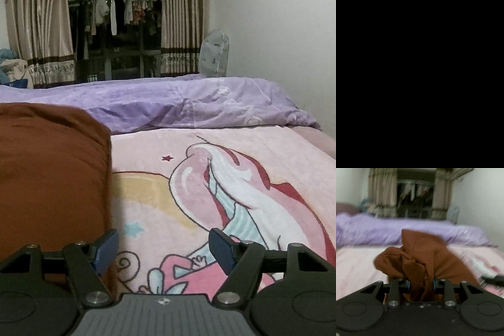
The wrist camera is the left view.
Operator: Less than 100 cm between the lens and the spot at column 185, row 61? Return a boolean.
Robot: False
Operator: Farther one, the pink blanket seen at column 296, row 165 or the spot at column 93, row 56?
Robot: The spot at column 93, row 56
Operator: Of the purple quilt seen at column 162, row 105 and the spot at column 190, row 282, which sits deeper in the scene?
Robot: The purple quilt seen at column 162, row 105
